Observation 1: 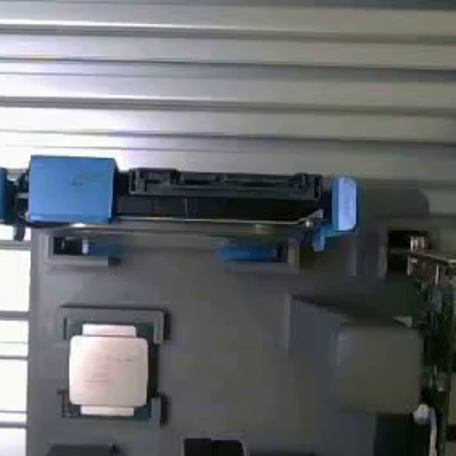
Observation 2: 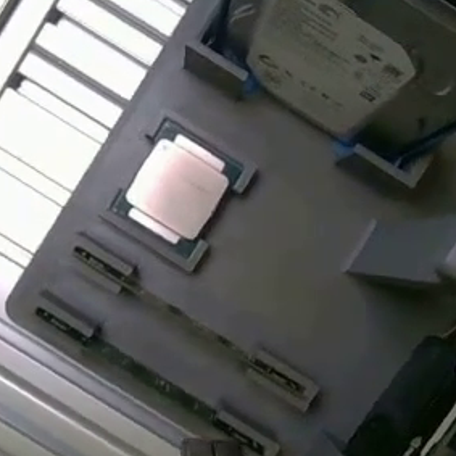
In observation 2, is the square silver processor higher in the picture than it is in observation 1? yes
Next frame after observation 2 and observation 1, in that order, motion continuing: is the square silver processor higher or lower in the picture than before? lower
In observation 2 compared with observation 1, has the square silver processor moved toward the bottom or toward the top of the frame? toward the top
